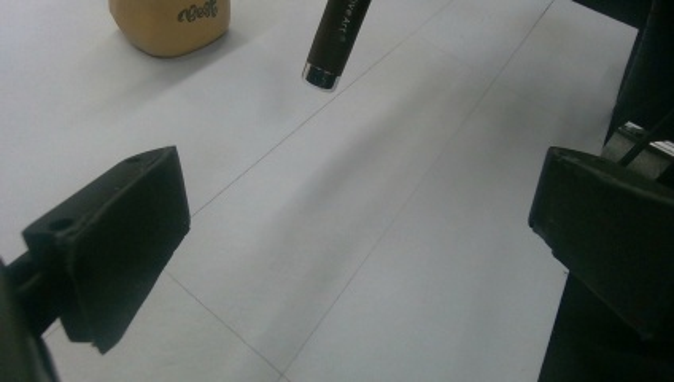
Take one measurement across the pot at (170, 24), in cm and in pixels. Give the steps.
True size ≈ 7.6 cm
Edges: (120, 28), (228, 28)
Size in pixels = 228 - 120 = 108 px
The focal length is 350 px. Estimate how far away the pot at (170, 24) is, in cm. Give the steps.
Depth = focal length · true size / size in pixels = 350 · 7.6 / 108 = 24.6 cm
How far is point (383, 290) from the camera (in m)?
0.190
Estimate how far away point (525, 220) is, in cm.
23.5
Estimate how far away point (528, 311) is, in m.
0.198
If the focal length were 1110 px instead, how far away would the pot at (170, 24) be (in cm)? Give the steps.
Depth = focal length · true size / size in pixels = 1110 · 7.6 / 108 = 78.1 cm
